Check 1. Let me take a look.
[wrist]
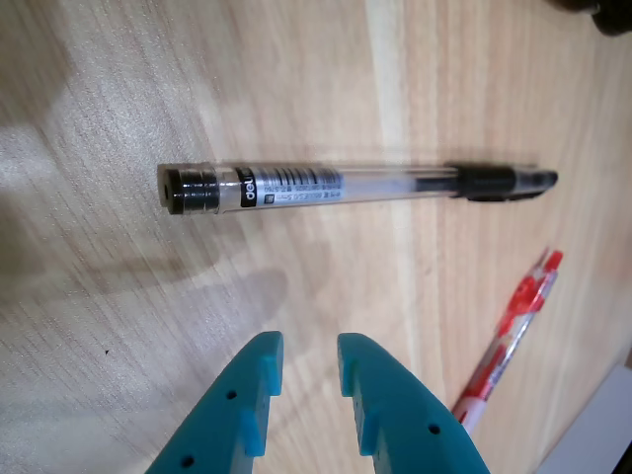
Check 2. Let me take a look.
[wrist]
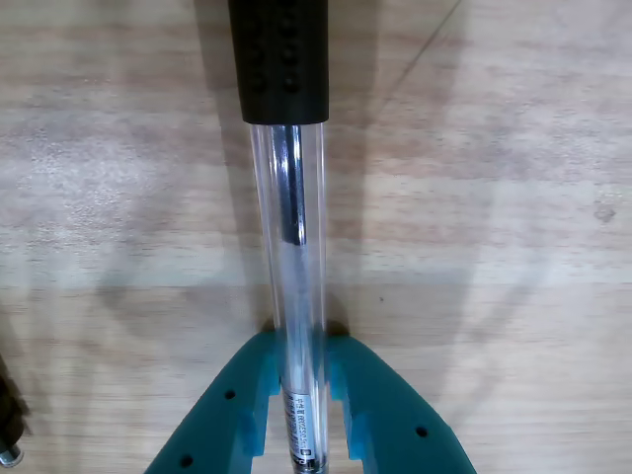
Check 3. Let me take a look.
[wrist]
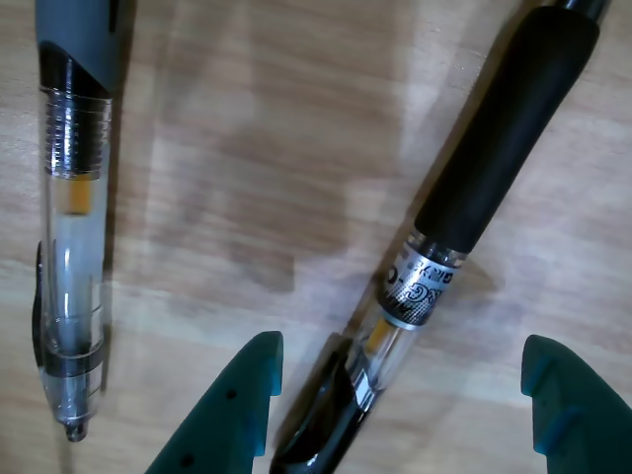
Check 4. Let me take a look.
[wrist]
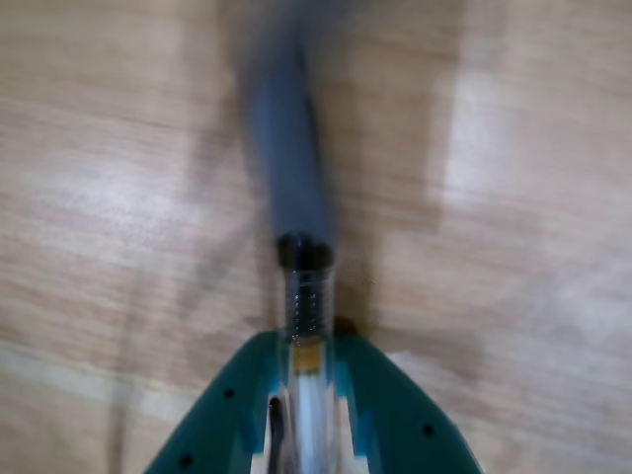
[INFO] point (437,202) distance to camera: 11 centimetres
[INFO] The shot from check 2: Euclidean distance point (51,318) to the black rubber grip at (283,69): 12 centimetres
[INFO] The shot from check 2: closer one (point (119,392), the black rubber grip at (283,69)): the black rubber grip at (283,69)
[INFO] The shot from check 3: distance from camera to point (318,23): 10 centimetres
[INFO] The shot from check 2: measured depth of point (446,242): 11 centimetres
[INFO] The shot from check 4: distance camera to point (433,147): 11 centimetres
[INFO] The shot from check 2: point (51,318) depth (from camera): 13 centimetres
